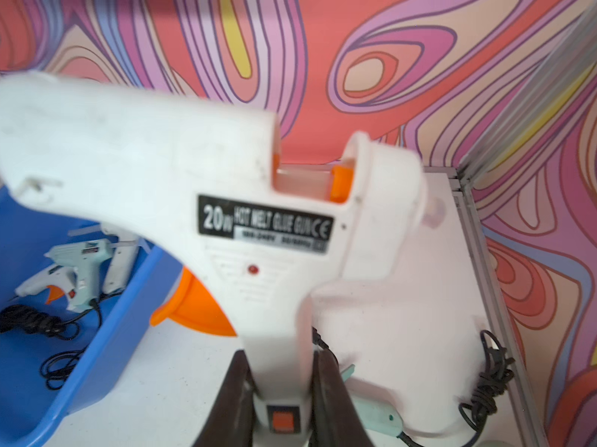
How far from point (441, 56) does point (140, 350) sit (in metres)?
0.640

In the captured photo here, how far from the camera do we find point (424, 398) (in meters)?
0.373

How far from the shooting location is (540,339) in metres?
0.389

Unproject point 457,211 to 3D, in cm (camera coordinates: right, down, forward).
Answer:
(31.8, -2.3, 51.7)

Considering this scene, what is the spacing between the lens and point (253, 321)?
6.2cm

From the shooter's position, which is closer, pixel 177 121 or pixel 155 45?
pixel 177 121

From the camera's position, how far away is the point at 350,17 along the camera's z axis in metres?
0.352

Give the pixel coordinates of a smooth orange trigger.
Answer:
[193, 313]

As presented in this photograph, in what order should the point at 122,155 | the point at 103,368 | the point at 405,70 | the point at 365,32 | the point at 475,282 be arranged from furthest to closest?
1. the point at 475,282
2. the point at 405,70
3. the point at 365,32
4. the point at 103,368
5. the point at 122,155

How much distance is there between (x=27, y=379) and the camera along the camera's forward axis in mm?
337

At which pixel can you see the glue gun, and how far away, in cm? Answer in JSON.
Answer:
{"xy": [135, 162], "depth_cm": 4.5}

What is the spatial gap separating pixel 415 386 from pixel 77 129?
1.523 ft

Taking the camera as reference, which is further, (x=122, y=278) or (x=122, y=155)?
(x=122, y=278)

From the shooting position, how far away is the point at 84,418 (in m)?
0.356

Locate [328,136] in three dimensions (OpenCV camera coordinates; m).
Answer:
(0.060, -0.169, 0.523)

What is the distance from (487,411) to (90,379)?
52.0cm

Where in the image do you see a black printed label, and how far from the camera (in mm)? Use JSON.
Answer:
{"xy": [263, 224], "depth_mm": 51}

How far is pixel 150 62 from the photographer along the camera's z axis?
0.411 m

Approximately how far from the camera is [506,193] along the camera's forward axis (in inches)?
18.45

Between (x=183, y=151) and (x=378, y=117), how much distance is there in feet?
1.638
